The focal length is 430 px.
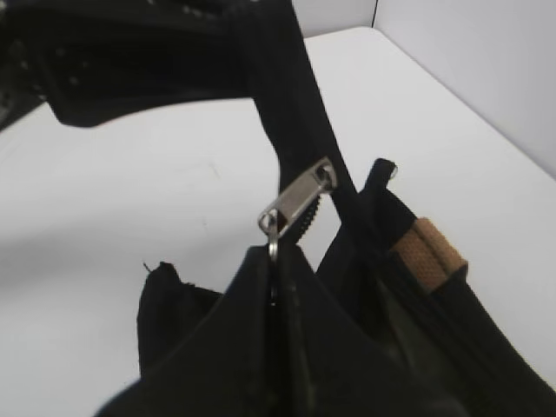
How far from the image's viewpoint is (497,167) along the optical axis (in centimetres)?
46.7

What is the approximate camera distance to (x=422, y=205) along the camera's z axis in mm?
427

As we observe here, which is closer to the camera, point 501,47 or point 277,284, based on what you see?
point 277,284

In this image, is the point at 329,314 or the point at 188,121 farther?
the point at 188,121

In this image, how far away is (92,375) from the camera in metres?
0.319

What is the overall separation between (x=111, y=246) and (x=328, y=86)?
335mm

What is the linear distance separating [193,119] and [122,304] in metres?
0.240

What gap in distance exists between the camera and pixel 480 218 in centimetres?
41.8

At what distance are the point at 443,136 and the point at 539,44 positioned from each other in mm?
128

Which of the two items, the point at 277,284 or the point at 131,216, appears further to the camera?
the point at 131,216

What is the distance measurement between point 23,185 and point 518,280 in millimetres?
484

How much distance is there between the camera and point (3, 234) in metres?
0.404

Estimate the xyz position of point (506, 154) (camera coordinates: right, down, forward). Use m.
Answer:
(0.254, -0.043, 0.481)

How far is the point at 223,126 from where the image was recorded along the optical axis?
505mm

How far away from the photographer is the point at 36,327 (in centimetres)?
34.3

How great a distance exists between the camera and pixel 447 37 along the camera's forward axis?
1.793 ft

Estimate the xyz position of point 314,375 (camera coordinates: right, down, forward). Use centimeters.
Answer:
(0.5, 2.7, 6.4)

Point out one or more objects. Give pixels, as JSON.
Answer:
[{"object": "silver slider", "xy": [301, 203]}]
